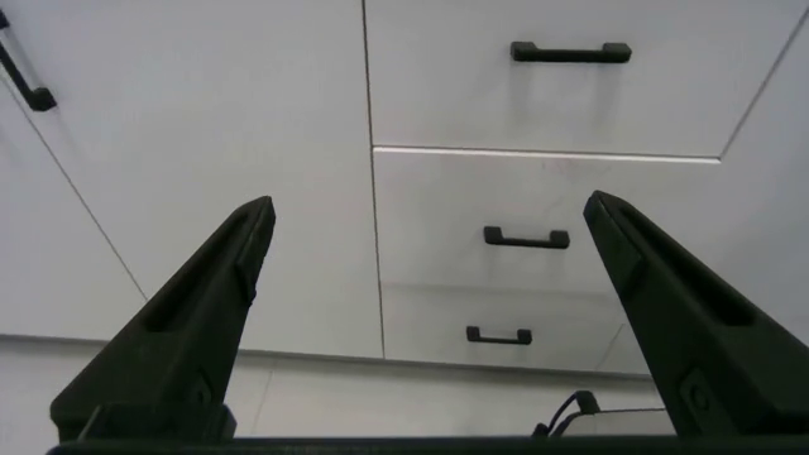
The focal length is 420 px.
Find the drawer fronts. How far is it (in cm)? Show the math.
Pixel: (544, 76)
Endpoints: (374, 78), (761, 78)
Apparent size = 761 − 374 = 387 px
Physical size ≈ 36.1 cm
Distance from the camera = focal length × physical size / apparent size = 420 × 36.1 / 387 = 39.2 cm
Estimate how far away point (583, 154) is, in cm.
43.9
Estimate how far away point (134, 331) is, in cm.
8.0
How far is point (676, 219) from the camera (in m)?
0.482
